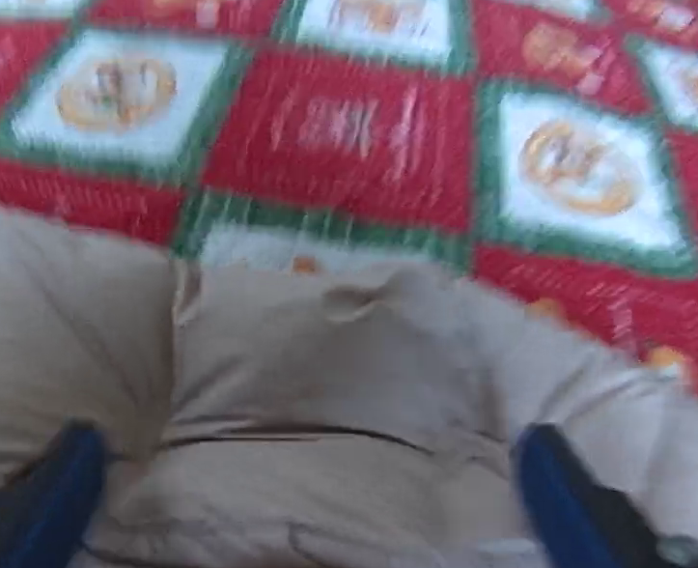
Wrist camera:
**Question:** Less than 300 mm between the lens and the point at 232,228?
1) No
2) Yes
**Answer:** 2)

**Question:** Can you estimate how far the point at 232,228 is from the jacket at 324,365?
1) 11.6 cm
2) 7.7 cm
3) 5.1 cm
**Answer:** 2)

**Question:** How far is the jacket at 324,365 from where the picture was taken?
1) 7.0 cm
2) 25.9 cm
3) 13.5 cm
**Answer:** 3)

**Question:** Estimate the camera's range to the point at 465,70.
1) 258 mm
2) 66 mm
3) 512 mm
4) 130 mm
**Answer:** 1)

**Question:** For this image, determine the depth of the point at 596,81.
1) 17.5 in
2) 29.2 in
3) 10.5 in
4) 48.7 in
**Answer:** 3)

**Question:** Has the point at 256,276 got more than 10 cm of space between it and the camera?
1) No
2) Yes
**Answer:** 2)

